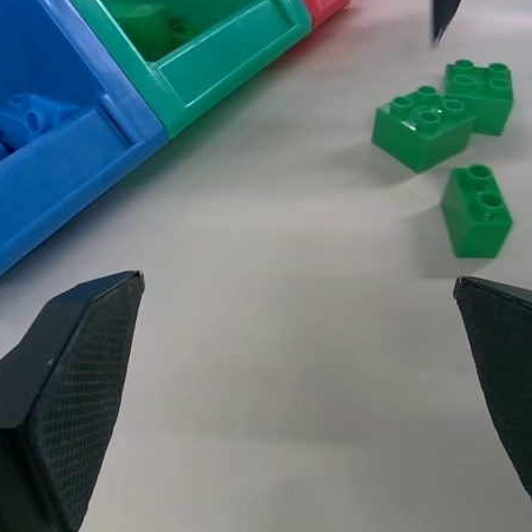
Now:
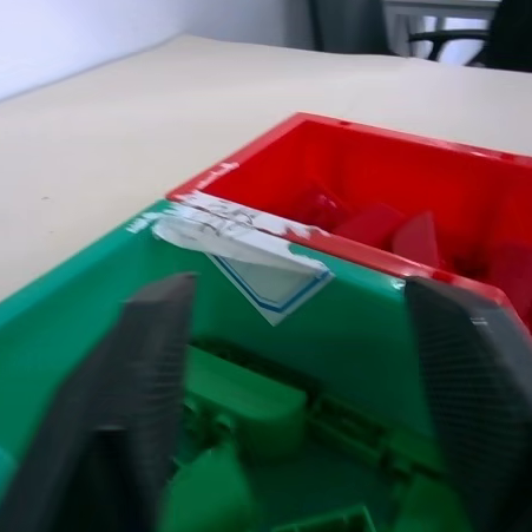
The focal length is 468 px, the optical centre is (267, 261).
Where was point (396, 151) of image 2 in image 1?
out of view
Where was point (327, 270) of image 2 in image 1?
out of view
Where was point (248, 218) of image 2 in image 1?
out of view
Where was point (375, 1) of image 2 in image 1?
out of view
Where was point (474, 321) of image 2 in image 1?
on the gripper
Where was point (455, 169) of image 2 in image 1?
out of view
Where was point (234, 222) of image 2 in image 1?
out of view
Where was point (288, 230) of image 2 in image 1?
out of view
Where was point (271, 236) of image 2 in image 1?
out of view
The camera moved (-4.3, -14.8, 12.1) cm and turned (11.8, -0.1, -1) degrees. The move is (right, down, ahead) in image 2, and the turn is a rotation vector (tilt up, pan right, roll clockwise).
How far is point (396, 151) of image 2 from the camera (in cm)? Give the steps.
Same point in image 1: out of view, so can't triangulate
Depth ~ 25.2 cm
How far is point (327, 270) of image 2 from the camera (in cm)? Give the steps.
Same point in image 1: out of view, so can't triangulate
Depth ~ 16.4 cm
